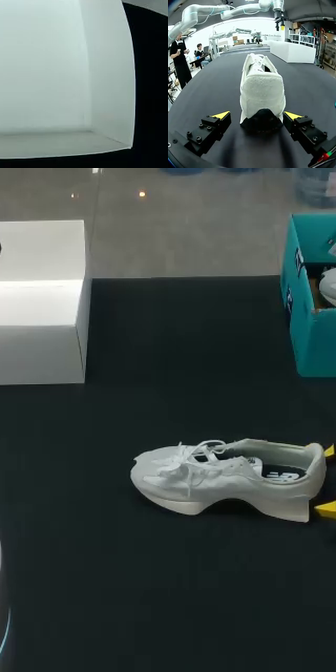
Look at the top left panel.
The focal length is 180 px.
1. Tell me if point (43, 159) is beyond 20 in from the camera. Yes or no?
No.
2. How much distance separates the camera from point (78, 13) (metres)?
Approx. 0.390 m.
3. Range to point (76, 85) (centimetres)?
Approx. 36.9 cm.
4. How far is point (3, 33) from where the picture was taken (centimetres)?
Approx. 32.6 cm.
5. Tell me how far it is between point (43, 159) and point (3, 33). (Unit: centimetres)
Approx. 26.6 cm.
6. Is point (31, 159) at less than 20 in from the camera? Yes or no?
Yes.
